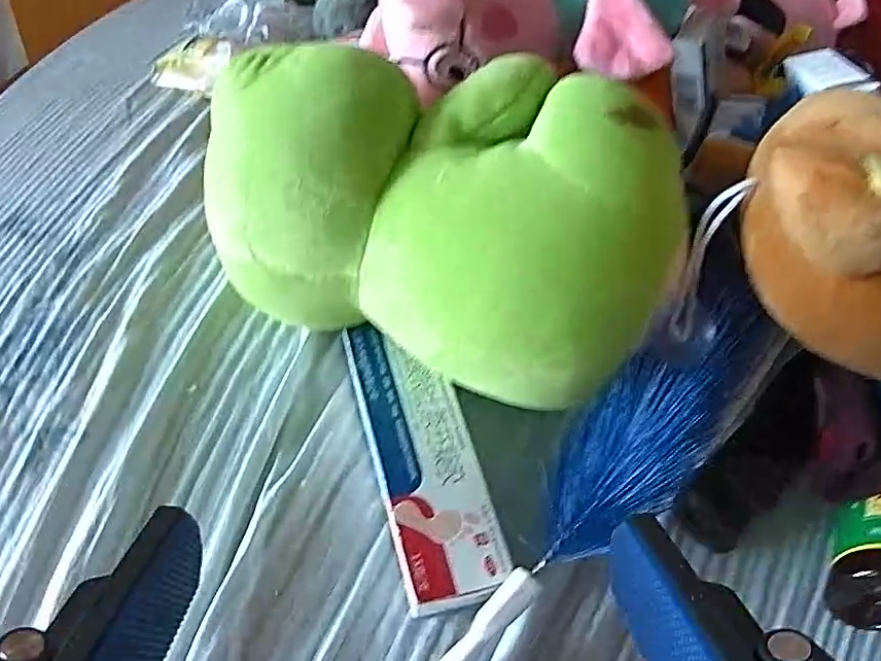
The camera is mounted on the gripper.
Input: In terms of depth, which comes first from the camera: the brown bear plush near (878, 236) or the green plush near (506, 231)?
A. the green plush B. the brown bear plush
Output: B
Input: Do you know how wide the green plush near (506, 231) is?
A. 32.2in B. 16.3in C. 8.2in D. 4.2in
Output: D
